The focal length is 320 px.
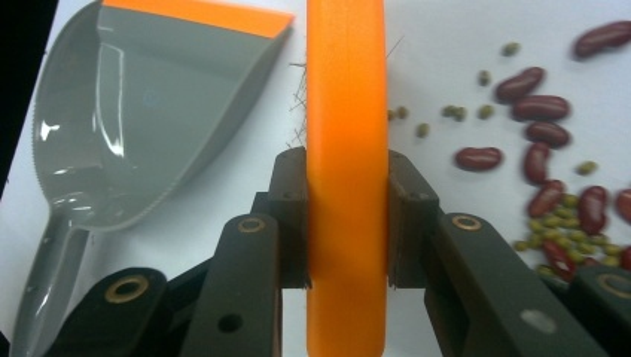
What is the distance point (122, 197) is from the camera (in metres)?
0.20

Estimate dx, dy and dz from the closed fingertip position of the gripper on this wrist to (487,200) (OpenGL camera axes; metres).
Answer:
(0.056, -0.002, -0.009)

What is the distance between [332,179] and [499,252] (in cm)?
4.0

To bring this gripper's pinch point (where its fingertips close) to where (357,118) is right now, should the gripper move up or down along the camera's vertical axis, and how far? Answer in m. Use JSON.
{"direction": "up", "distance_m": 0.022}

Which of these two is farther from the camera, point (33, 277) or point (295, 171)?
point (33, 277)

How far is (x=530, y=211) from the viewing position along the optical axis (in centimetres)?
11.5

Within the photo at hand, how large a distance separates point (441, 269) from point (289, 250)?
0.114 feet

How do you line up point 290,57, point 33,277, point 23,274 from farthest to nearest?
point 23,274 → point 33,277 → point 290,57

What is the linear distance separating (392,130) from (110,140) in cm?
19.8

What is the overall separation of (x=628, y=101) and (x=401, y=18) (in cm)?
8.8

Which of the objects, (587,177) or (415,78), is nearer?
(587,177)

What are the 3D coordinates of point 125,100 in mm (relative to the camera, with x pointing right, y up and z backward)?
(-133, 55, -225)

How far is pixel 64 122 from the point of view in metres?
0.22

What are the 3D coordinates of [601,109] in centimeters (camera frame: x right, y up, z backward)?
(9.7, 2.3, -10.8)

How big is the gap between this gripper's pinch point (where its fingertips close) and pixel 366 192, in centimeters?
3.0

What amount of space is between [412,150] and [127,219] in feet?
0.49

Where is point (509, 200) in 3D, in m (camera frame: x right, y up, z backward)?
(0.072, -0.008, -0.118)

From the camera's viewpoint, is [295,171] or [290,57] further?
[290,57]

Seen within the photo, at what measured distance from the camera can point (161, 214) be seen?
202 millimetres

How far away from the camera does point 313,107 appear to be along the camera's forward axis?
83 mm

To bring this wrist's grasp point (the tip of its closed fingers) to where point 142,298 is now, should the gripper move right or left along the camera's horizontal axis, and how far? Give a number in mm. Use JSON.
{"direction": "left", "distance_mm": 39}

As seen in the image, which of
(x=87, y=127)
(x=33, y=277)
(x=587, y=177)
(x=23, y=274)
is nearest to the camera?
(x=587, y=177)

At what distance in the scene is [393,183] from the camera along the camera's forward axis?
0.269ft

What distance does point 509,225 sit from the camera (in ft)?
0.39

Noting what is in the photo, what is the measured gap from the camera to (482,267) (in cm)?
5.9

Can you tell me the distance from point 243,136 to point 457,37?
0.372ft

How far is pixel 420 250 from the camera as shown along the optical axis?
7.8cm
